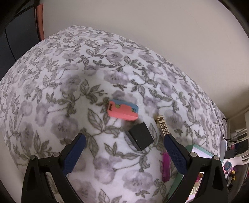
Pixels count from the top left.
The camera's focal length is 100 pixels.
From the camera's point of view, which is nearer: pixel [161, 75] or the gold patterned bar seen at [162, 127]? Answer: gold patterned bar seen at [162, 127]
Which sits further from the lens, the magenta lighter seen at [165, 166] or pixel [146, 70]? Answer: pixel [146, 70]
If you measured from the camera, would the black charger cube seen at [140, 138] or pixel [157, 39] be closer? Answer: black charger cube seen at [140, 138]
